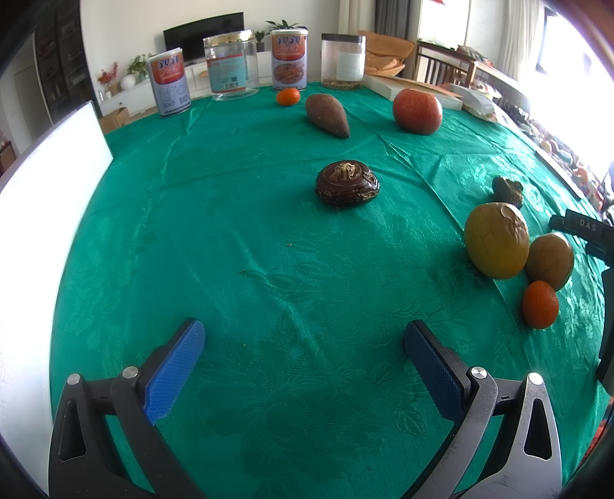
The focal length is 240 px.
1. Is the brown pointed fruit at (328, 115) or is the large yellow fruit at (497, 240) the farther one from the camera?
the brown pointed fruit
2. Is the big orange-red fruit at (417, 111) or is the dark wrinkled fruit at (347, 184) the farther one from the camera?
the big orange-red fruit
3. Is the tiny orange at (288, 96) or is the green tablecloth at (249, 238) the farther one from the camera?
the tiny orange
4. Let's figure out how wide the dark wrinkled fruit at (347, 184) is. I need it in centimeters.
4 centimeters
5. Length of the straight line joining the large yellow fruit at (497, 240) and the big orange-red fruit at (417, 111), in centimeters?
20 centimeters
